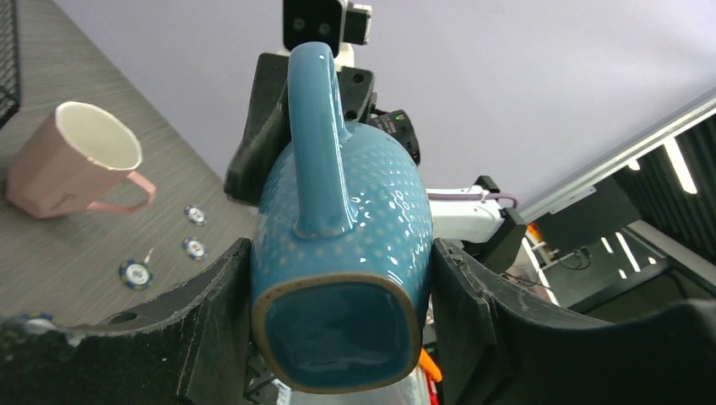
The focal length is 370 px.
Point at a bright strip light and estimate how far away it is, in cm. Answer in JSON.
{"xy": [680, 166], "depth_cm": 285.6}
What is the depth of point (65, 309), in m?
0.349
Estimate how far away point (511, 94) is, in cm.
70.3
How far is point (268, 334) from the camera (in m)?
0.110
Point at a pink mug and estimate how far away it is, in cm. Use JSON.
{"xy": [78, 158], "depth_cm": 33.1}
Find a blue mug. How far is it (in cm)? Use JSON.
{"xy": [341, 248], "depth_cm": 10.5}
